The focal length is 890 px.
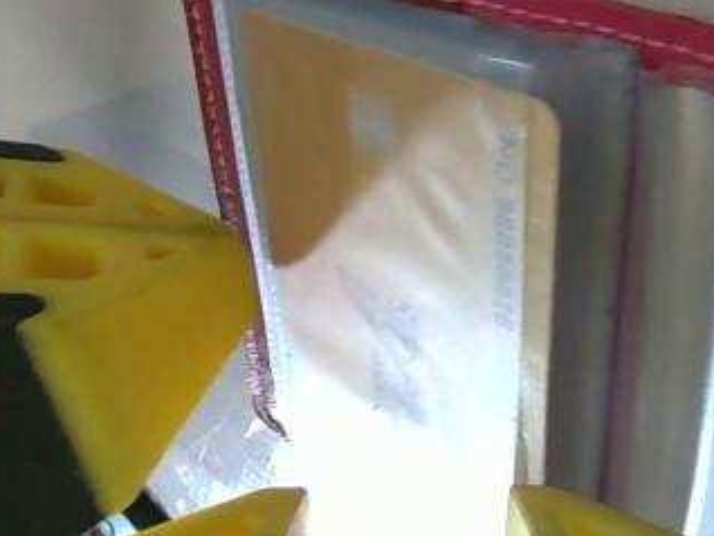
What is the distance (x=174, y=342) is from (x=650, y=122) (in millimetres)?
75

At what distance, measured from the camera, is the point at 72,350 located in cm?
11.3

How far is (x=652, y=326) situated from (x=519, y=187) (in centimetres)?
2.1

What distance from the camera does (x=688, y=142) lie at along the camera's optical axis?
0.083 meters

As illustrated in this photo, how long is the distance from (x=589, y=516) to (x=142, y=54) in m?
0.131

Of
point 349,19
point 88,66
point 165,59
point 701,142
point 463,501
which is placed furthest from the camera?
point 88,66

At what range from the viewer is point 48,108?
0.232 m

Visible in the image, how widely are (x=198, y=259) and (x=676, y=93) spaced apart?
75 millimetres

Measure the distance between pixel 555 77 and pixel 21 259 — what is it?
7.8cm

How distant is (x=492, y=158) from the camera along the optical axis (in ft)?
0.307

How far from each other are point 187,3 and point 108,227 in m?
0.041

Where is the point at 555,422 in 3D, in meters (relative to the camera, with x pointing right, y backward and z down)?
(0.024, -0.105, 0.018)

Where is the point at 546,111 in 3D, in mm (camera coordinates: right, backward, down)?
(19, -86, -16)

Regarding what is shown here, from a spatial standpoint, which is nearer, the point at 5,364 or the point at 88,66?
the point at 5,364

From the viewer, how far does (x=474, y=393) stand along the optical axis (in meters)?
0.114

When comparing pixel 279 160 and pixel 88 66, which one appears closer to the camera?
pixel 279 160

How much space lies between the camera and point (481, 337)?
108 millimetres

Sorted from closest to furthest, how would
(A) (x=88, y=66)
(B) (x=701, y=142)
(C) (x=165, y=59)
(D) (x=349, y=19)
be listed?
(B) (x=701, y=142) → (D) (x=349, y=19) → (C) (x=165, y=59) → (A) (x=88, y=66)

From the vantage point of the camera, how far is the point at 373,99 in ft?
0.346

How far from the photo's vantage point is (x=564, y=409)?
10.4 centimetres

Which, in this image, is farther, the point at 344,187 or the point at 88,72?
the point at 88,72

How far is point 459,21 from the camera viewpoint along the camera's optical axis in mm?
98

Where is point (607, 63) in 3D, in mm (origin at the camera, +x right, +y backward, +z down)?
(24, -84, -20)
